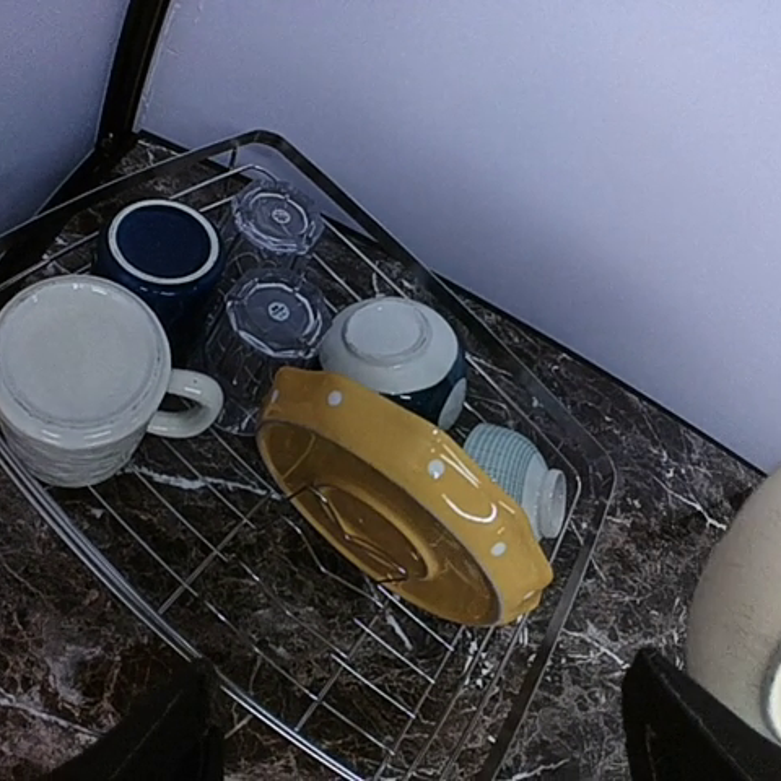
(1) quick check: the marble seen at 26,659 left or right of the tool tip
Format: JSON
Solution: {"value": "left"}
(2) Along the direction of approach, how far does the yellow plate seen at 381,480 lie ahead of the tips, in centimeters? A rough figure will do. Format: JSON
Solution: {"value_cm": 15}
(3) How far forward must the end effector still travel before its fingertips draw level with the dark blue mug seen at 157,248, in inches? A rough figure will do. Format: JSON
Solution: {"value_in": 10}
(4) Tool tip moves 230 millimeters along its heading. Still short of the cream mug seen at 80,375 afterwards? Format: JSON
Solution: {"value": false}
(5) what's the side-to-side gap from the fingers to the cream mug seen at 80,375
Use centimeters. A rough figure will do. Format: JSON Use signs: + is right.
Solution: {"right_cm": -17}
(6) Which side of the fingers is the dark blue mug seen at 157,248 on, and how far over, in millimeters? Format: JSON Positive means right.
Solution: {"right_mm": -156}
